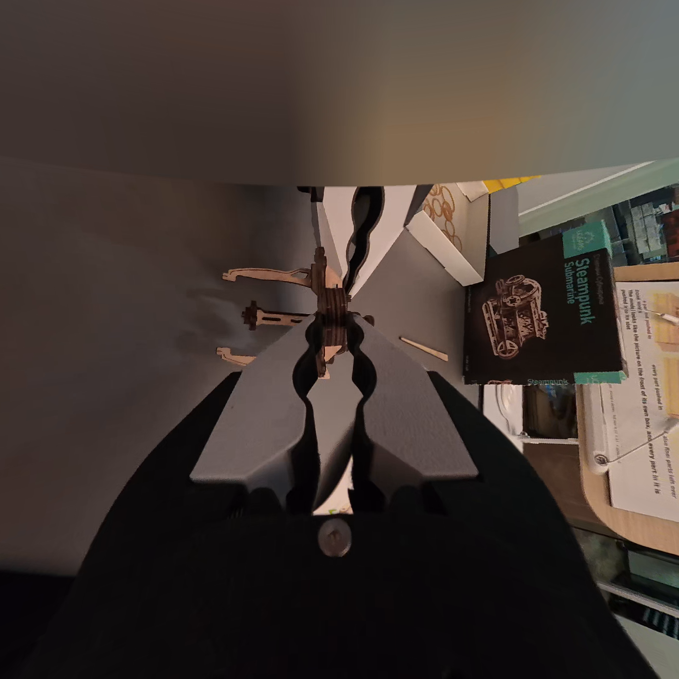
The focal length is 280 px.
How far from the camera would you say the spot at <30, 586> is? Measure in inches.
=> 4.9 in
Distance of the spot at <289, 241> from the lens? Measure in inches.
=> 9.8 in
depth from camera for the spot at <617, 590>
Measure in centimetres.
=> 256.2 cm
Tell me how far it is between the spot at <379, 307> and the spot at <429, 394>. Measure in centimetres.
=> 23.8 cm
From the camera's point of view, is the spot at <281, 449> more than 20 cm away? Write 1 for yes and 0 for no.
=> 0
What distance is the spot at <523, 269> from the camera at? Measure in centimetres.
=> 40.0 cm
